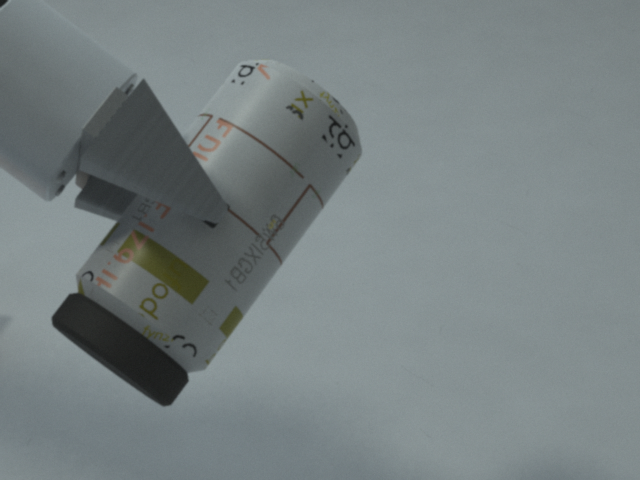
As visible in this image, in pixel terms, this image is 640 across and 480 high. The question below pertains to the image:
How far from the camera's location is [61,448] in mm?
686

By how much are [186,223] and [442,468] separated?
0.804ft

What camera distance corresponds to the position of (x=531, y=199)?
0.88 m

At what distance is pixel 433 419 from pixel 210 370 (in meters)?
0.13

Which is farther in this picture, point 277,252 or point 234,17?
point 234,17

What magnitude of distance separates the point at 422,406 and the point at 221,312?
0.24 metres

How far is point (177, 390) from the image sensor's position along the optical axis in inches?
19.08

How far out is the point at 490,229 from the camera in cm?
84.7

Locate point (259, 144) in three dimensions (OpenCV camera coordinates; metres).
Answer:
(-0.022, -0.035, 0.482)

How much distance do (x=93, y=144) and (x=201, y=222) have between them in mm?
56

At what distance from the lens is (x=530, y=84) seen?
1.03 meters

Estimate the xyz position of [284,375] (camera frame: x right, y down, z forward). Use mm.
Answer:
(-20, 75, 728)

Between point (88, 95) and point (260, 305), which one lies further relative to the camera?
point (260, 305)

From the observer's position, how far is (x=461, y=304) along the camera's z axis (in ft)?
2.55

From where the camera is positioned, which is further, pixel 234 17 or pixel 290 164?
pixel 234 17

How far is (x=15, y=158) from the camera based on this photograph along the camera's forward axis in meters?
0.47

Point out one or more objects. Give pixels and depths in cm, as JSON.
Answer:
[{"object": "jar", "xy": [198, 270], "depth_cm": 47.2}]

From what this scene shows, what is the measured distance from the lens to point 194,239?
47.3 centimetres
